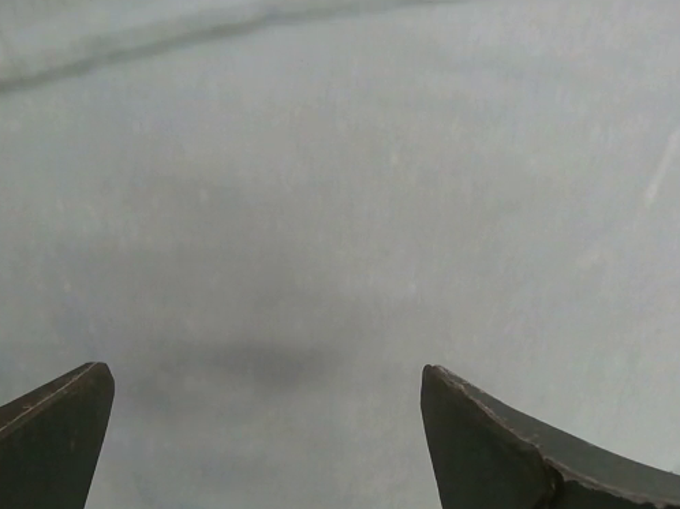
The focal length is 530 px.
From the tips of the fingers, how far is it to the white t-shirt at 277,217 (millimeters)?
Distance is 79 millimeters.
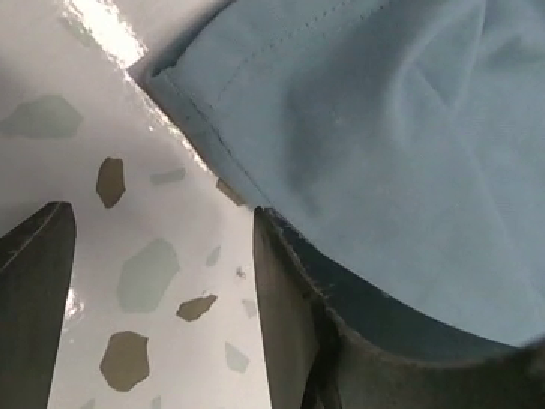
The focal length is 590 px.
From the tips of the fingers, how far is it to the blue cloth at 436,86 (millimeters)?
Distance is 92 millimeters.
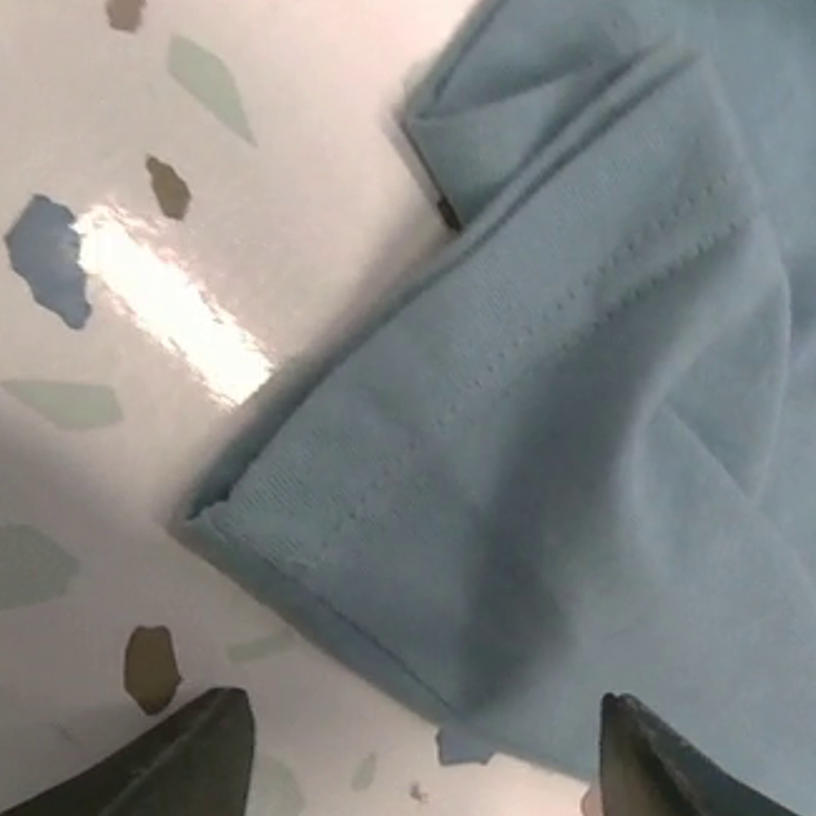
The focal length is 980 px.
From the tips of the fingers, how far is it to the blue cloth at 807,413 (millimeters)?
Distance is 108 millimeters.
